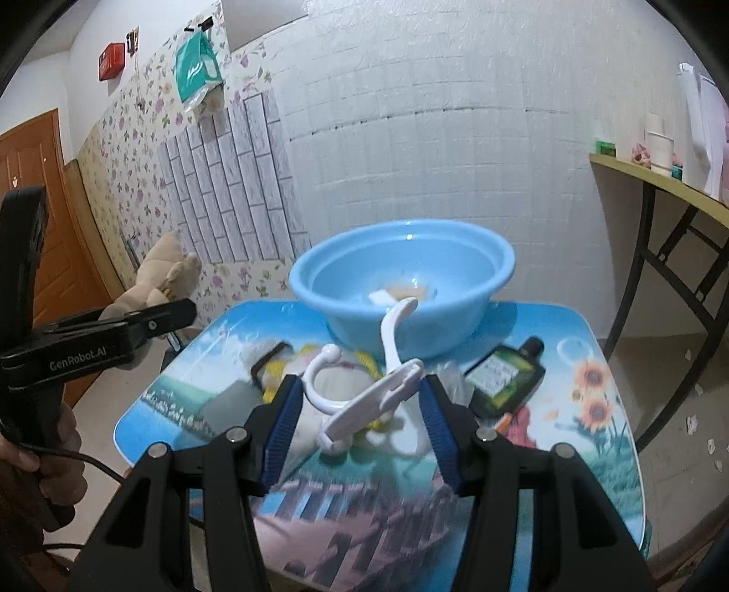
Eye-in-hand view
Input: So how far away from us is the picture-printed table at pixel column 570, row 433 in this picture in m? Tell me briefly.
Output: Approximately 0.167 m.
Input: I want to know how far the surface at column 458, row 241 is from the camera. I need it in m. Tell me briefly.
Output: Approximately 0.360 m.
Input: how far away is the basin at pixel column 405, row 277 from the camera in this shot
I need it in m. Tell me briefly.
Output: Looks like 0.403 m.
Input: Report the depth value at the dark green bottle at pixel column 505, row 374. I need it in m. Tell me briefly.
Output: 0.217 m or so.
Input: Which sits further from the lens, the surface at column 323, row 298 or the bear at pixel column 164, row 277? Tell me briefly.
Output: The surface at column 323, row 298 lies farther out.
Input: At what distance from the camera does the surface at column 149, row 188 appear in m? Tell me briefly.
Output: 0.922 m, roughly.
